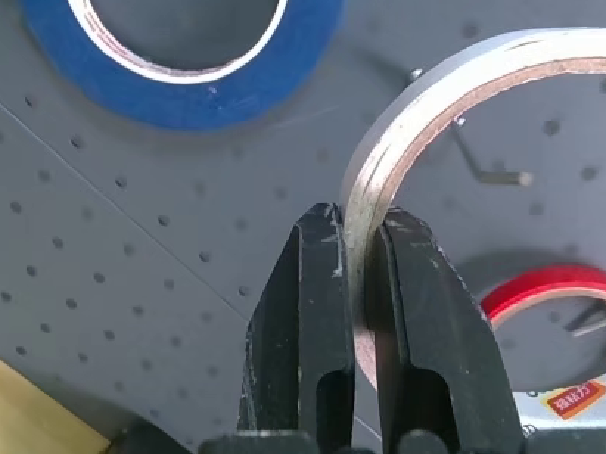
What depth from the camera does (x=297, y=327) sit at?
0.09 m

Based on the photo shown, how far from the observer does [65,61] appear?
0.21m

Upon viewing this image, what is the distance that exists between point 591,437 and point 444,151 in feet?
0.57

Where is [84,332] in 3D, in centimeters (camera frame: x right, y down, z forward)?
(-10.9, 5.2, 29.5)

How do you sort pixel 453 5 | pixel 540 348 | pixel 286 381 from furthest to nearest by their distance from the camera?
pixel 540 348 > pixel 453 5 > pixel 286 381

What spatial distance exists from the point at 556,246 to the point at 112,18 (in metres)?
0.20

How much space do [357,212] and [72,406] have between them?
0.877ft

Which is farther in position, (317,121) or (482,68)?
(317,121)

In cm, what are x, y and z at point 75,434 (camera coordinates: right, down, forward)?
(-12.0, 11.0, 31.7)

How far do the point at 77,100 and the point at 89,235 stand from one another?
64 mm

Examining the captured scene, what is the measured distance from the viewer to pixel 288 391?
7.7cm

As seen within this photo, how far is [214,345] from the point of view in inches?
11.36

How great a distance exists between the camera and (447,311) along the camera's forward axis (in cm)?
8.9

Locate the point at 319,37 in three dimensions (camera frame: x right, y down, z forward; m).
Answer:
(0.006, -0.067, 0.201)

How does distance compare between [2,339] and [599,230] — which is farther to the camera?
[2,339]

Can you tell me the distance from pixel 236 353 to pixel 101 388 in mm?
80

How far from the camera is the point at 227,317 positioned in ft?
0.92

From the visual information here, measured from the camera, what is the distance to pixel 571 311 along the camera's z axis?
0.26 metres

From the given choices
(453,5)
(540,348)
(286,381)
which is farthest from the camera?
(540,348)

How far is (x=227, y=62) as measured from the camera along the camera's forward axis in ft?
0.72

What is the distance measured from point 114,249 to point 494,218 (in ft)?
0.55

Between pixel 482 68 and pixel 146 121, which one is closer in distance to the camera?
pixel 482 68

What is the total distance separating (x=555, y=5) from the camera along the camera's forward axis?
0.646ft
